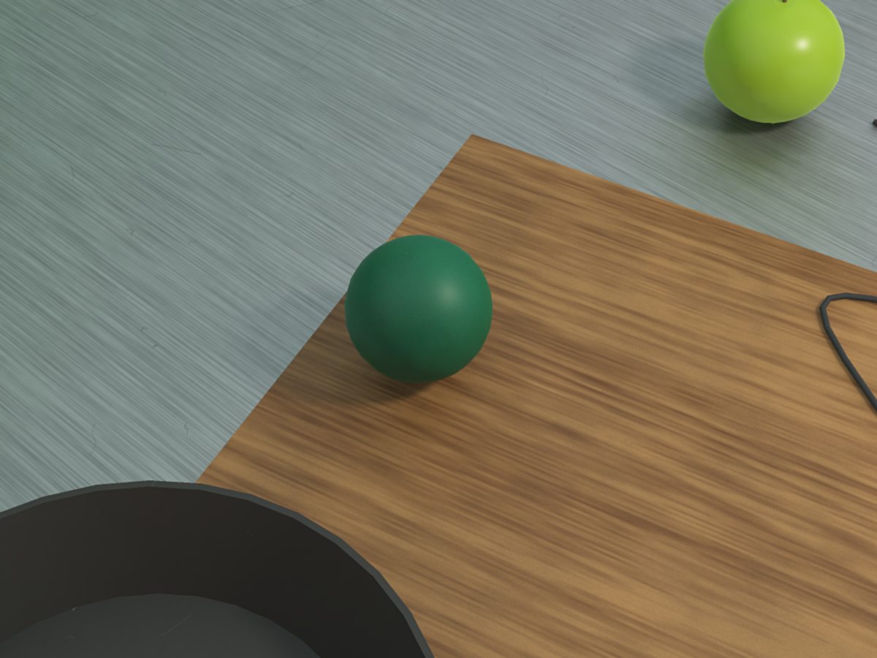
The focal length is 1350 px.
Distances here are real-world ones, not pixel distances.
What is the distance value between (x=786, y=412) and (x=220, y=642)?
10.58 inches

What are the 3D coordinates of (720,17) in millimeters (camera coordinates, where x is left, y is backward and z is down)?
(-150, -718, -165)

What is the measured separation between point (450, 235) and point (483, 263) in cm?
2.6

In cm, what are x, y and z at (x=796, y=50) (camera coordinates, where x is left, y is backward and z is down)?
(-18.4, -69.3, -14.2)

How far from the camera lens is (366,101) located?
760 millimetres

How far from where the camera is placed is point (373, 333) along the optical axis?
1.919ft

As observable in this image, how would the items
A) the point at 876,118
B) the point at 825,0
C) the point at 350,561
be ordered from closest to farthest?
the point at 350,561
the point at 876,118
the point at 825,0

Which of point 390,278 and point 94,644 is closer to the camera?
point 94,644

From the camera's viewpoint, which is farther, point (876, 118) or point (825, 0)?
point (825, 0)

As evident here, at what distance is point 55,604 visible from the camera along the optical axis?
21.30 inches

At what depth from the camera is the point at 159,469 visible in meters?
0.594

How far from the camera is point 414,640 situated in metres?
0.488

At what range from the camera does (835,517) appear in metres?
0.573

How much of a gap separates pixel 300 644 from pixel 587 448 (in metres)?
0.155

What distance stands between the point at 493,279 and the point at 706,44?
0.600ft

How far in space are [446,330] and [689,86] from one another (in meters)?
0.269

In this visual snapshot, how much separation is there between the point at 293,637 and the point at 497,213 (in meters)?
0.260

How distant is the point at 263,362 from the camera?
63.4 cm

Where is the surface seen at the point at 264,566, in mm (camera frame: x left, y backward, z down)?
(69, -534, 94)

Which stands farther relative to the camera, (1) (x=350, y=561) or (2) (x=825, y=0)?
(2) (x=825, y=0)

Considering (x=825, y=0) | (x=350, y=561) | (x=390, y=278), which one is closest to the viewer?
(x=350, y=561)

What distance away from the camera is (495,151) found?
730 mm

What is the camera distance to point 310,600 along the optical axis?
20.75 inches
